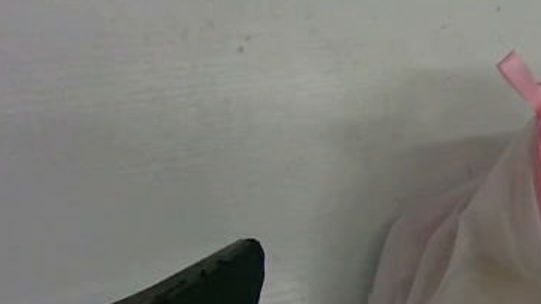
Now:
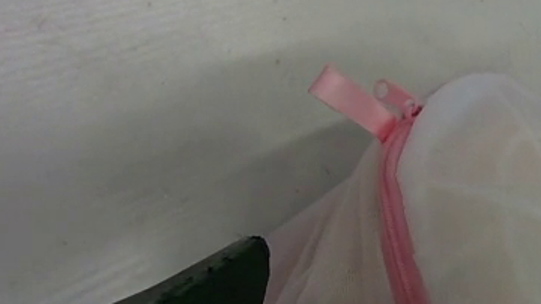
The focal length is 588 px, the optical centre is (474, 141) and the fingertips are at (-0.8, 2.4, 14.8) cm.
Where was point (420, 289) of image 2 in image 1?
out of view
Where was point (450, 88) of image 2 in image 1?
out of view
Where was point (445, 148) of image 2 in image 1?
out of view
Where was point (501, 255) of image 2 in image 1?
out of view
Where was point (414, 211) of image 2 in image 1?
out of view
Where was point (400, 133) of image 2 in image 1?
out of view
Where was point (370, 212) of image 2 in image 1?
[527, 156]
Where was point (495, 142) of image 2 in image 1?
out of view
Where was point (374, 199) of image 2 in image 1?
[532, 147]
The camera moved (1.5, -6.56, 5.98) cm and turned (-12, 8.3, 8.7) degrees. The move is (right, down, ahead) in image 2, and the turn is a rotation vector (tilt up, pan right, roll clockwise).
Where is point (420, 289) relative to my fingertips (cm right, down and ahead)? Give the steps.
Match in image 1: out of view, so can't triangulate
Depth by eye ~ 16.6 cm
Right of the camera = (x - centre x) * depth / focal length = (420 - 474) * 16.6 / 588 = -1.5 cm
Down from the camera = (y - centre y) * depth / focal length = (289 - 141) * 16.6 / 588 = 4.2 cm
From the fingertips = (right, down, depth) - fingertips = (-1.5, 4.2, 16.6) - (-0.8, 2.4, 14.8) = (-0.7, 1.8, 1.8) cm
Would closing now pinch that exact spot? no
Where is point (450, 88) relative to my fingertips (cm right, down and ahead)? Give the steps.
Match in image 1: out of view, so can't triangulate
Depth by eye ~ 21.3 cm
Right of the camera = (x - centre x) * depth / focal length = (450 - 474) * 21.3 / 588 = -0.9 cm
Down from the camera = (y - centre y) * depth / focal length = (88 - 141) * 21.3 / 588 = -1.9 cm
From the fingertips = (right, down, depth) - fingertips = (-0.9, -1.9, 21.3) - (-0.8, 2.4, 14.8) = (-0.1, -4.3, 6.5) cm
Would closing now pinch that exact spot? no
